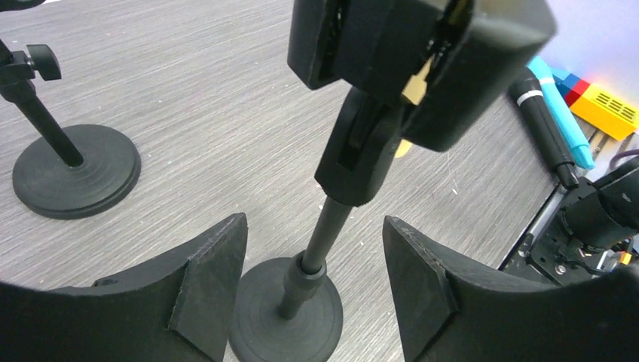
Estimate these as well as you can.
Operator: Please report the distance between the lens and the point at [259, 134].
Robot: 423 millimeters
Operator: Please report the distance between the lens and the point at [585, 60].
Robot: 571 millimeters
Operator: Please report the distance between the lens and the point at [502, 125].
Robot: 527 millimeters
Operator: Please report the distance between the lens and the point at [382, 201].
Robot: 402 millimeters
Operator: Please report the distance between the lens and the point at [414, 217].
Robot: 397 millimeters
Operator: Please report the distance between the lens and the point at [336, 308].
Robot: 312 millimeters
